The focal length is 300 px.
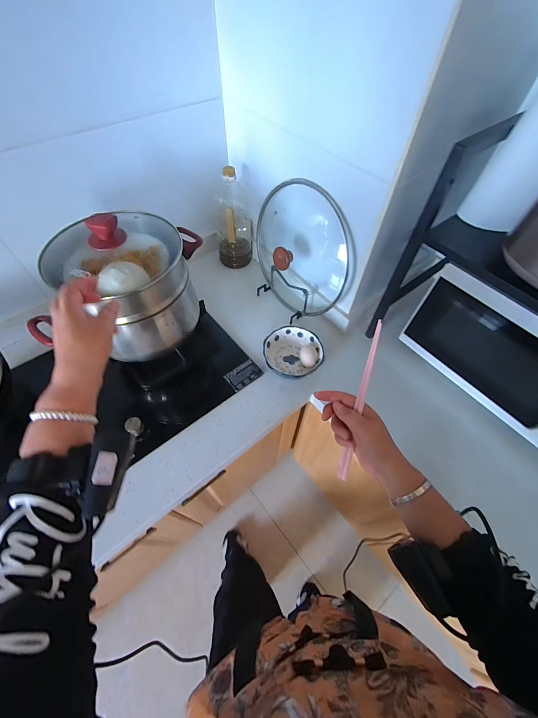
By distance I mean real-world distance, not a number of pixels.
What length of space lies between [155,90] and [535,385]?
108.5 cm

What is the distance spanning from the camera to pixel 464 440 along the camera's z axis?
2.290 feet

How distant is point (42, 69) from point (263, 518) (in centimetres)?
153.0

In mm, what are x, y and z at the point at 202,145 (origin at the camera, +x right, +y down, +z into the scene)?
(-187, -595, 832)

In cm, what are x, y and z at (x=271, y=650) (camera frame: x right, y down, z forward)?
(0.3, 37.3, 38.2)

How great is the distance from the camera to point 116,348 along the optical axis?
632 millimetres

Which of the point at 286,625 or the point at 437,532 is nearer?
the point at 437,532

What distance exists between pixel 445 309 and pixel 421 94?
0.382 metres

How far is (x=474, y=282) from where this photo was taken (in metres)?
0.550

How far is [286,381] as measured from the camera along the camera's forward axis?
744 mm

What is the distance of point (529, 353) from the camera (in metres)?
0.546

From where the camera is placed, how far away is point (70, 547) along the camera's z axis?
0.797ft

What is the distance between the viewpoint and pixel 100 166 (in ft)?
2.522

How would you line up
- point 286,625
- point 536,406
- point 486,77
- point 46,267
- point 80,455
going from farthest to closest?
point 486,77 > point 536,406 > point 46,267 > point 286,625 > point 80,455

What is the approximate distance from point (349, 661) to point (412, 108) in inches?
26.61

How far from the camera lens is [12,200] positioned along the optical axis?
2.162 feet

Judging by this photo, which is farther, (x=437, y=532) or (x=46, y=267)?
(x=46, y=267)

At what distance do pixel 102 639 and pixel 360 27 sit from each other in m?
1.764

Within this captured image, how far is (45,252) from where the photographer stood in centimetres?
54.3

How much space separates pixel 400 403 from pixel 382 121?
617 mm

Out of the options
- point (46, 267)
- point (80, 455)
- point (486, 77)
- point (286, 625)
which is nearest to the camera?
point (80, 455)

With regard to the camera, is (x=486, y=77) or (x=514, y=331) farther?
(x=486, y=77)

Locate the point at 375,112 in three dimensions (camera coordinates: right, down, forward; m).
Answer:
(0.178, -0.413, 0.499)
